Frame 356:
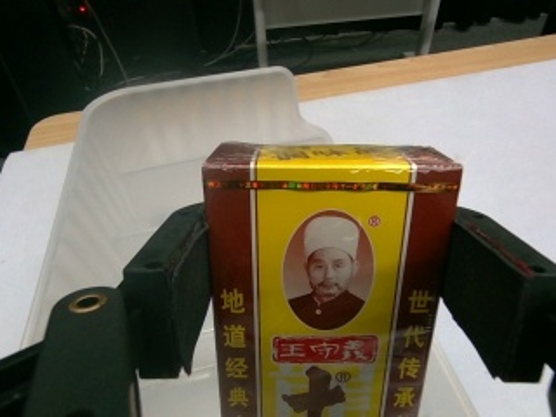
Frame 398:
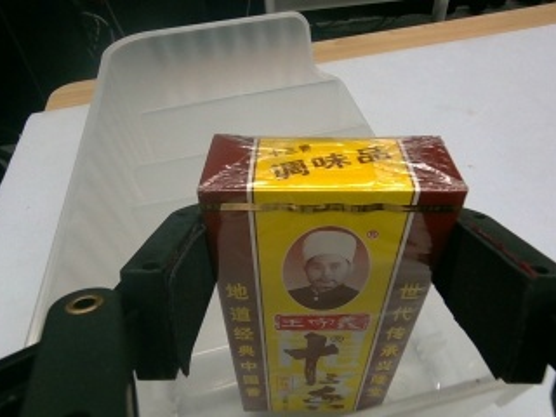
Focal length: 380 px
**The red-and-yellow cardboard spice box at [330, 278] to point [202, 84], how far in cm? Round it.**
That's roughly 20 cm.

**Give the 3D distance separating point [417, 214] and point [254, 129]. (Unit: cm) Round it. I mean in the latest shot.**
17 cm or so.

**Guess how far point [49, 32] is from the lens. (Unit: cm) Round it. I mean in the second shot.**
About 110 cm.

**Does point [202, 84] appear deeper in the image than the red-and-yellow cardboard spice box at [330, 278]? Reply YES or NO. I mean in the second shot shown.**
YES

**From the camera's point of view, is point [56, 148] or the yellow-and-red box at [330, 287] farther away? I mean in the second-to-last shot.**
Point [56, 148] lies farther out.

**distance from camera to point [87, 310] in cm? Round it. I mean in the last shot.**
Depth: 6 cm.

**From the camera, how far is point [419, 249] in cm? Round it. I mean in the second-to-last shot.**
That's 9 cm.

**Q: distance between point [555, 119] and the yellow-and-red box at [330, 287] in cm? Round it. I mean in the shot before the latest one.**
I'd say 36 cm.

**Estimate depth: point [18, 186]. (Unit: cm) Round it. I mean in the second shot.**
Close to 28 cm.

